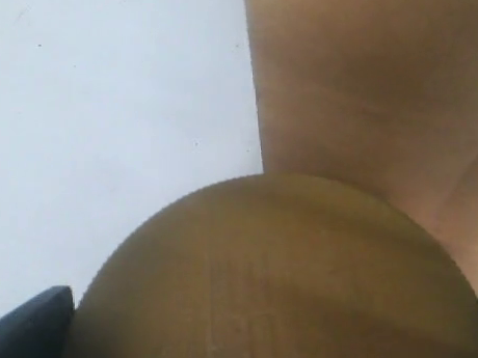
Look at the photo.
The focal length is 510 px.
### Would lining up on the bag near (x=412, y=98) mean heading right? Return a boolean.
true

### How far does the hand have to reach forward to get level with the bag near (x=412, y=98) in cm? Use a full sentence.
Moving straight along its axis, the tool tip reaches the level of the bag near (x=412, y=98) after 2.7 cm.

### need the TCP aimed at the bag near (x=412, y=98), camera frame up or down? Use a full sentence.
Aiming the end effector at the bag near (x=412, y=98) requires, in the camera image, a move up.

